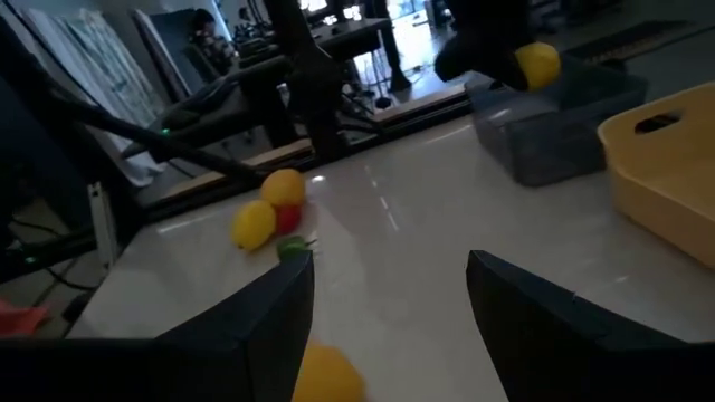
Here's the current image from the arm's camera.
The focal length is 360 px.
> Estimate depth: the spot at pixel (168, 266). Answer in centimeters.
It's about 47.8 centimeters away.
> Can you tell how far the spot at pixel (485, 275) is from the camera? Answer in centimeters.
It's 9.4 centimeters away.
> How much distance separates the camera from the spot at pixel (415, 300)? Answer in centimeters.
Somewhere near 31.0 centimeters.
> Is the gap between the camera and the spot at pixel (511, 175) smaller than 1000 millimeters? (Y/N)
Y
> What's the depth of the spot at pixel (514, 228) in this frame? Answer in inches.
Its depth is about 13.7 inches.
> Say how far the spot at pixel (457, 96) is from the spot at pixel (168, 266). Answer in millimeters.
About 526 millimeters.
